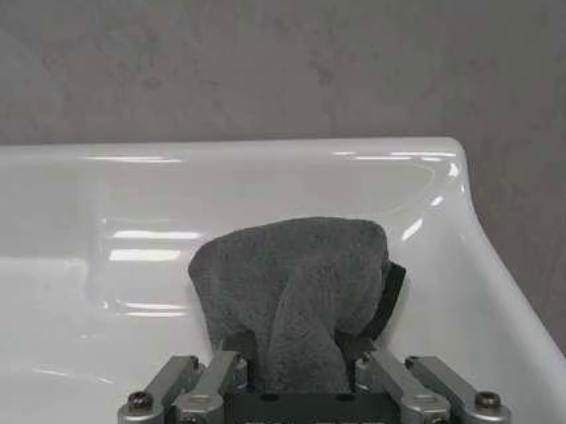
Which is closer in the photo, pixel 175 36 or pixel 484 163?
pixel 175 36

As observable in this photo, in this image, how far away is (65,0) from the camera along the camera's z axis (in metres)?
0.286

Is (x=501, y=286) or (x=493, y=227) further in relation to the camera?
(x=493, y=227)

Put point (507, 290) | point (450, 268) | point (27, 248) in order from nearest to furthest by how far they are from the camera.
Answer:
point (507, 290) → point (450, 268) → point (27, 248)

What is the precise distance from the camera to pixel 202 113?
31.2 cm

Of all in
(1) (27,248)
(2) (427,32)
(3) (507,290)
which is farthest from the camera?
(1) (27,248)

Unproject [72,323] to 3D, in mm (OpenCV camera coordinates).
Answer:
(-114, 60, 274)

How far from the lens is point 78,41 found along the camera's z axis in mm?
296

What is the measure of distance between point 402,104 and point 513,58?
2.55 inches

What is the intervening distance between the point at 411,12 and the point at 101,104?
18.6 centimetres

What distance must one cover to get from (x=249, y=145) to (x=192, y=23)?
75mm

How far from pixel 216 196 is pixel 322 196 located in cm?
6.1

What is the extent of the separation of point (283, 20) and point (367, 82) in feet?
0.196

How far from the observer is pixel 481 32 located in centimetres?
29.0

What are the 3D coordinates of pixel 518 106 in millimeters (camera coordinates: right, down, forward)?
(138, -62, 308)

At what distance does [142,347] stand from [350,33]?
202mm

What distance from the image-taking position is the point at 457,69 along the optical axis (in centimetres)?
29.9

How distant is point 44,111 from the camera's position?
31.4cm

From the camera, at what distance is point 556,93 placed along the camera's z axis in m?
0.304

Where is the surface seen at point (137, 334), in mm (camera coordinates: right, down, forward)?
(-75, 63, 263)

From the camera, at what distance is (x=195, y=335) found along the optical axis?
26.0cm

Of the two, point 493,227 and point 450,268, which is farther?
point 493,227

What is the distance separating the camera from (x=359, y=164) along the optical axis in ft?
0.982
